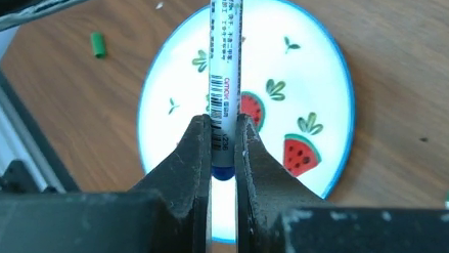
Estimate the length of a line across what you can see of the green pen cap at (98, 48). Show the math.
Real size ≈ 3.3 cm
Endpoints: (96, 31), (100, 59)
Apparent size = √((100 - 96)² + (59 - 31)²) = 28 px
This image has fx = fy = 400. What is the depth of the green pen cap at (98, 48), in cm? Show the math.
Distance from the camera = focal length · real size / apparent size = 400 · 3.3 / 28 = 47.1 cm
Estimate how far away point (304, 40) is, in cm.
32.5
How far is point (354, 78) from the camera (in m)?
0.310
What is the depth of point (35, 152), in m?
0.502
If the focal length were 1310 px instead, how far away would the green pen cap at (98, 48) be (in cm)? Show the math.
Distance from the camera = focal length · real size / apparent size = 1310 · 3.3 / 28 = 154.4 cm
